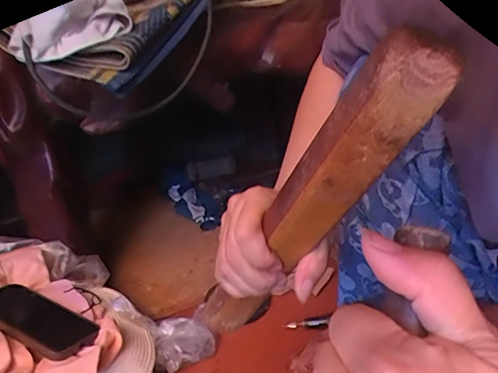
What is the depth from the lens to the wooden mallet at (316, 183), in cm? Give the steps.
Edges: (432, 42), (231, 331)
True span across the view ≈ 23.5 cm
Span in pixels = √((432 - 231)² + (331 - 42)²) = 352 px
Focal length ≈ 450 px
Depth = focal length · true span / span in pixels = 450 · 23.5 / 352 = 30.0 cm
